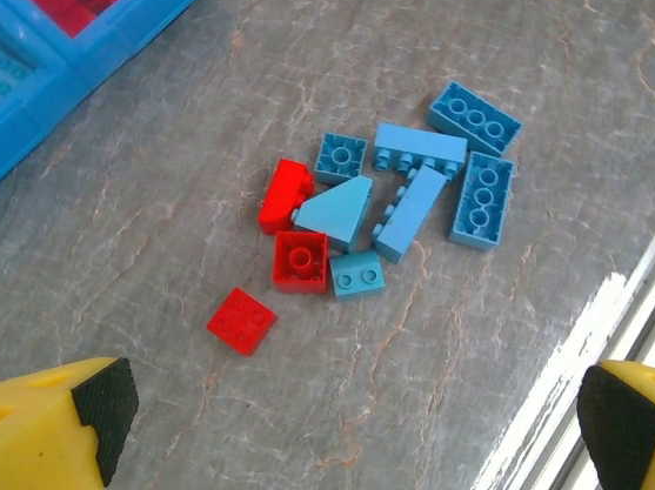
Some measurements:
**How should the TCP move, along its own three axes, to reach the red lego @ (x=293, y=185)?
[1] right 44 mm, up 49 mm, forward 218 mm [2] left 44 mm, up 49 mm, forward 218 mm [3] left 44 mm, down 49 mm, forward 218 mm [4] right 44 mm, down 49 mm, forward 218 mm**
[3]

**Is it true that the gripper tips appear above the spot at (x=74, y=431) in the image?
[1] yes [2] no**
[1]

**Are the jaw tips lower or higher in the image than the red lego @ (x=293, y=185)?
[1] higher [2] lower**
[2]

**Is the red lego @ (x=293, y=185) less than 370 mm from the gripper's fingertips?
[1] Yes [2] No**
[1]

